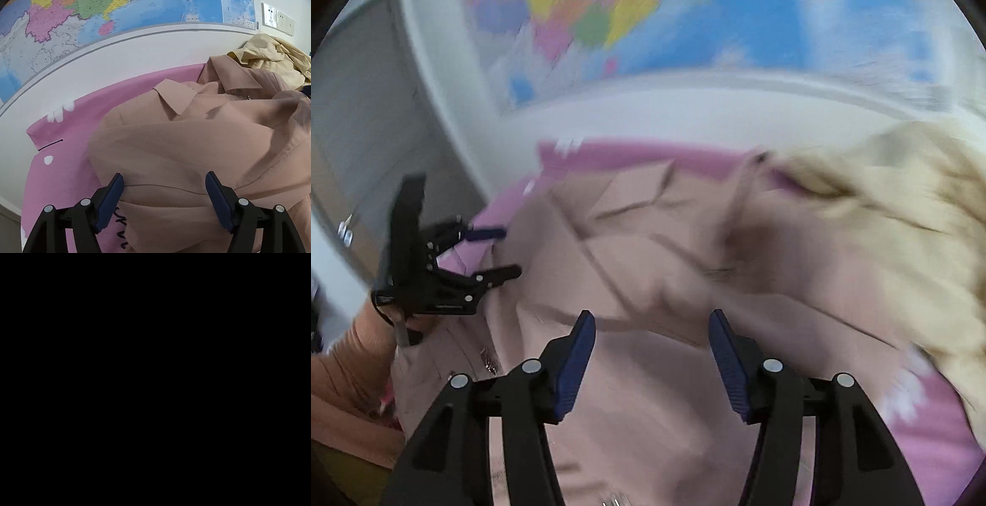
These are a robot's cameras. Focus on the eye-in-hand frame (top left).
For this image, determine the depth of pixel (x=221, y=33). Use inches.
10.2
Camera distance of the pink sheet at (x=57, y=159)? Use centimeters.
22.2
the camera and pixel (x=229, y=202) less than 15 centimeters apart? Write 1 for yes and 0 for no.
1
